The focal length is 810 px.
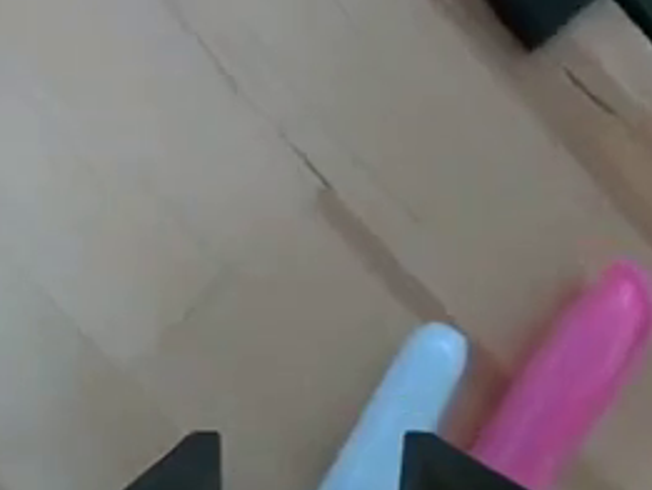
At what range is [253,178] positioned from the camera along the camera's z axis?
0.133 meters

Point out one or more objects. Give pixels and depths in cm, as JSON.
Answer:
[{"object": "pink marker", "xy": [563, 376], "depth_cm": 13.5}]

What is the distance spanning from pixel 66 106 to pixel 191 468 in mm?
67

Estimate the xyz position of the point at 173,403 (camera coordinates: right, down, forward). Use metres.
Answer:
(-0.025, 0.026, 0.128)

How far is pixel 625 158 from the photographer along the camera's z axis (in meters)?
0.144

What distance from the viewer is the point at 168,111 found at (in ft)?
0.431

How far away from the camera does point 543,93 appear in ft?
0.466

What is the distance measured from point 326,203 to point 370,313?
20 mm

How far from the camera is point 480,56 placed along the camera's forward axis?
14.0 cm

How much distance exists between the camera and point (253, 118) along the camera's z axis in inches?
5.26

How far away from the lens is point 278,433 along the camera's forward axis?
131 millimetres

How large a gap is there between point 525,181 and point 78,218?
74mm

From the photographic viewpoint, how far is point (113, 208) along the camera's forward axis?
0.129 m

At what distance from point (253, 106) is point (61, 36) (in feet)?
0.107

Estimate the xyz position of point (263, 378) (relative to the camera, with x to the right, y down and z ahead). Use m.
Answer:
(-0.010, 0.022, 0.131)
